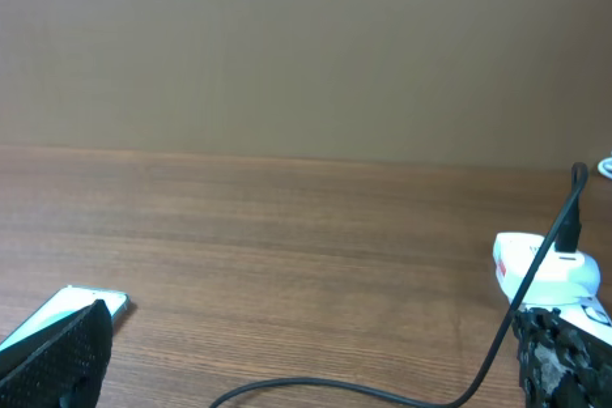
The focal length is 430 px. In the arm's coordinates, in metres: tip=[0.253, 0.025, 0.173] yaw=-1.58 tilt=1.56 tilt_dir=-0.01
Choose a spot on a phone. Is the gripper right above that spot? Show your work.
Phone: pixel (75, 297)
Going straight down, the gripper lands: below the picture
Offset right in the picture ≈ -0.207 m
Offset up in the picture ≈ 0.207 m
Picture right, in the arm's axes = (cos(yaw), sin(yaw)) = (cos(-1.58), sin(-1.58)) = (-0.009, -1.000)
Picture up, in the arm's axes = (-sin(yaw), cos(yaw)) = (1.000, -0.009)
Move = offset right · picture right + offset up · picture up = -0.207 · (-0.009, -1.000) + 0.207 · (1.000, -0.009) = (0.209, 0.205) m
Goal = tip + move = (0.253, 0.025) + (0.209, 0.205) = (0.462, 0.230) m
Distance to move = √(0.209² + 0.205²) = 0.293 m
Lined up (within 0.02 m)? 0.293 ≥ 0.02, so no
